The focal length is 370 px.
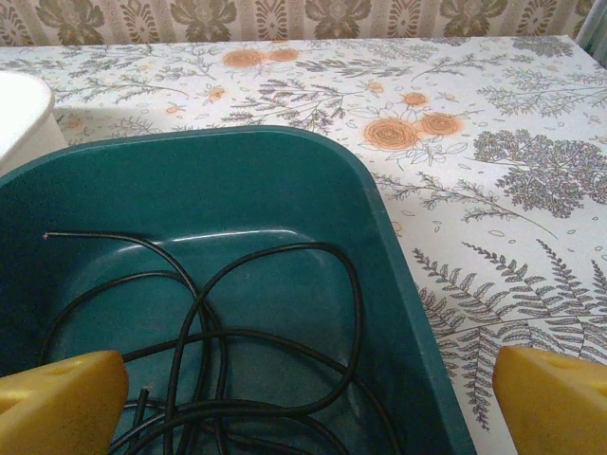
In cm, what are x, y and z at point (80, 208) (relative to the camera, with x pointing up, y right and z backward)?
(1.0, -11.3, -18.4)

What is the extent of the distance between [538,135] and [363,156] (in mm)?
136

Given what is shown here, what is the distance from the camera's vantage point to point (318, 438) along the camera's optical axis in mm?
142

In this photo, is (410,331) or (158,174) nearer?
(410,331)

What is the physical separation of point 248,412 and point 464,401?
90 millimetres

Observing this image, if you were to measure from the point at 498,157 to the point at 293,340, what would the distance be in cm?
19.6

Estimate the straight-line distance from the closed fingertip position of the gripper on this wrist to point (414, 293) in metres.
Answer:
0.042

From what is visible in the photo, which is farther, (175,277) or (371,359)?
(175,277)

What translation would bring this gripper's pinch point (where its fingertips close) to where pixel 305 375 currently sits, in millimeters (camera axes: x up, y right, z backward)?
(-28, -1, -65)

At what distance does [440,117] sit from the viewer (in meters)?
0.293

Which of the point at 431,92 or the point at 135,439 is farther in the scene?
the point at 431,92

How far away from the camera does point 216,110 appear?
305 millimetres

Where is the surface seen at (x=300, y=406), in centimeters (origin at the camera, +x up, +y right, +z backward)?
(-7.3, -0.2, -15.0)

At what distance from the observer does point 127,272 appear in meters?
0.195

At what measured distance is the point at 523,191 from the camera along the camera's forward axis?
237 millimetres

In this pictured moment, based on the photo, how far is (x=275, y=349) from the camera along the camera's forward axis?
166 mm

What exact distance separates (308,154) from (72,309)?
0.137 m

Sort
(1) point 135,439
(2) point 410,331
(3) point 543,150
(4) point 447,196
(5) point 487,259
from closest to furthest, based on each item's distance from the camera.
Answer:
(2) point 410,331 → (1) point 135,439 → (5) point 487,259 → (4) point 447,196 → (3) point 543,150

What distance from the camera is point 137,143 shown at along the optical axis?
0.583 feet

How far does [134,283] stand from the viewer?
19.1 cm

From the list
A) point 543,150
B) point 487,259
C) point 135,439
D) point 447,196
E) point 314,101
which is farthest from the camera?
point 314,101

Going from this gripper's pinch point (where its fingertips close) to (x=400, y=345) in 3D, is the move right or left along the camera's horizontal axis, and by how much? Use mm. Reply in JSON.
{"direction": "right", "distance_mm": 29}

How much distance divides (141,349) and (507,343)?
0.167 metres

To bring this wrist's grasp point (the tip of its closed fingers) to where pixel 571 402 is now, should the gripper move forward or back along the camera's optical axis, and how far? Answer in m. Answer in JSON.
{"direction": "back", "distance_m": 0.025}

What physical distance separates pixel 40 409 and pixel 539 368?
0.097 meters

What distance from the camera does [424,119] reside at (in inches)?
11.44

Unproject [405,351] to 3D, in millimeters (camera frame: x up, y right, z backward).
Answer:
(-39, 31, -115)
